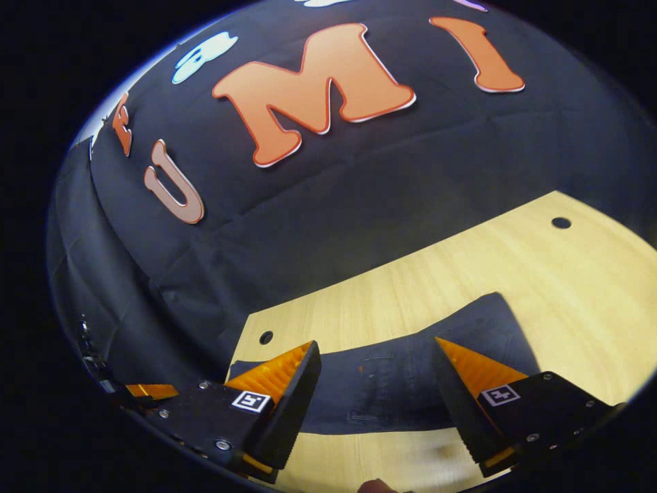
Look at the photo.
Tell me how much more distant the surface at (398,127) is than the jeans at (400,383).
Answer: Just about 117 mm.
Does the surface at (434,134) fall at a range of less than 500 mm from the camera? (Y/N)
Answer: Y.
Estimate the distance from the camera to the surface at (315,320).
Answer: Roughly 520 mm from the viewpoint.
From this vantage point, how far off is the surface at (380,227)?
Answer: Roughly 524 mm from the viewpoint.
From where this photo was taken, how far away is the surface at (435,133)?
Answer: The camera is 362 mm from the surface at (435,133).
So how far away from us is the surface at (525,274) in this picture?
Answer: 282 mm from the camera.
